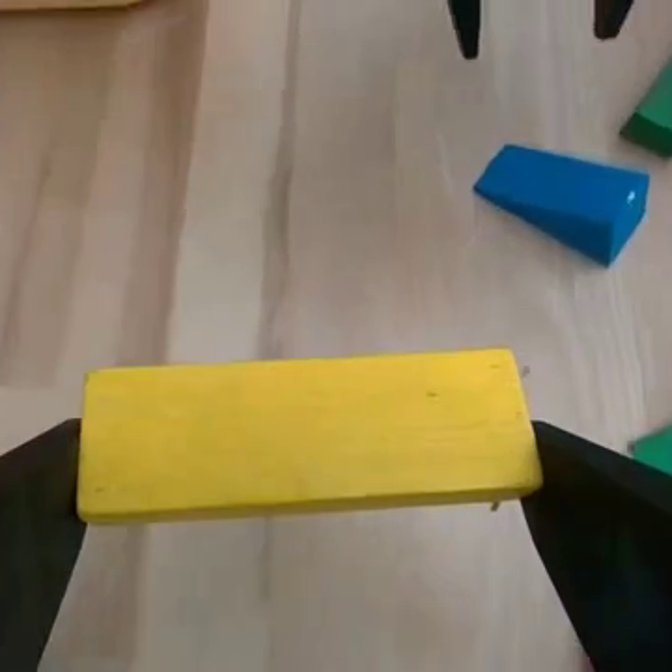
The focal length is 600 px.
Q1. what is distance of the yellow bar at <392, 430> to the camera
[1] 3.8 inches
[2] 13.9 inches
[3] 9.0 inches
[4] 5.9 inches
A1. 1

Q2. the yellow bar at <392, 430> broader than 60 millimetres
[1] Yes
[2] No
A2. 2

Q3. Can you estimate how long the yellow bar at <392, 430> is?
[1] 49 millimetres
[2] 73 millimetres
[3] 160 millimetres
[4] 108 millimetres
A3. 2

